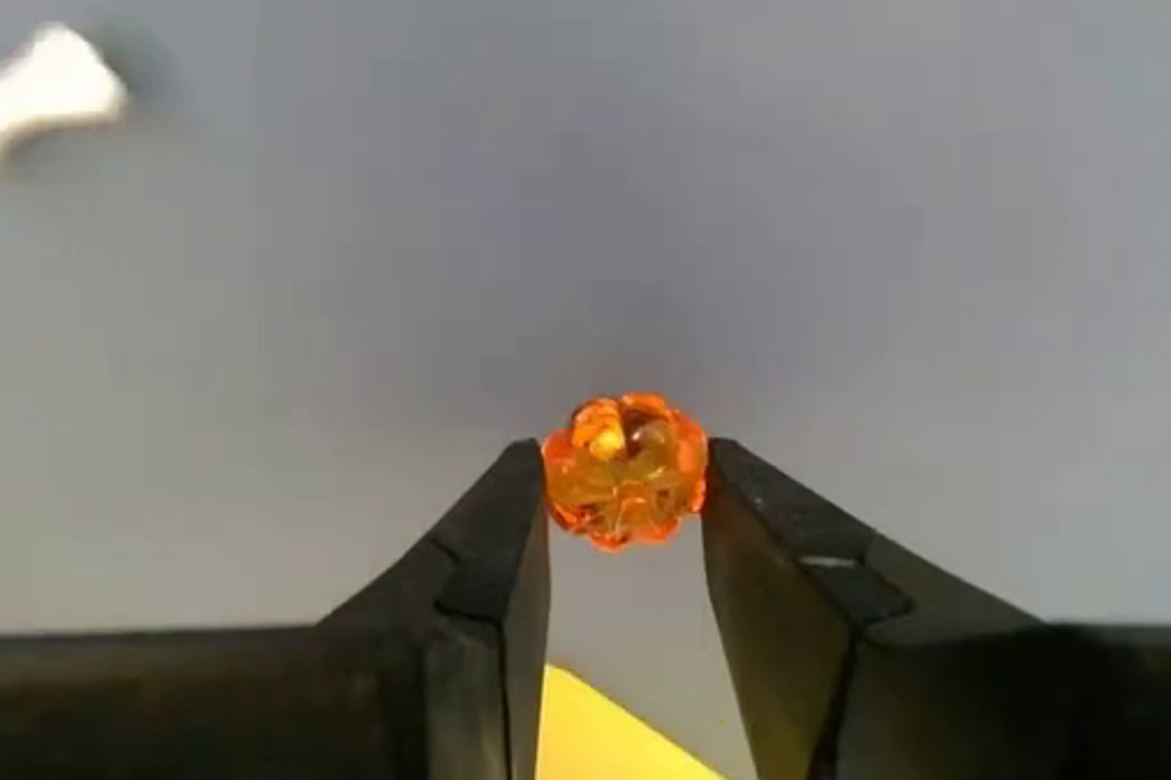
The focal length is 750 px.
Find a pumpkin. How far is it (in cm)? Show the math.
Position in the image: (623, 468)
Edges: (619, 397), (632, 543)
Size in the image = sqrt((632 - 619)**2 + (543 - 397)**2) = 147 px
Actual size ~ 2.0 cm
Depth = focal length * actual size / size in the image = 750 * 2.0 / 147 = 10.2 cm
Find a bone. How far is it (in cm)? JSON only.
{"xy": [8, 105], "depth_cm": 9.1}
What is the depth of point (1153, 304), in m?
0.113
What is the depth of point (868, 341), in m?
0.114
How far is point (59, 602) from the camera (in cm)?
13.2
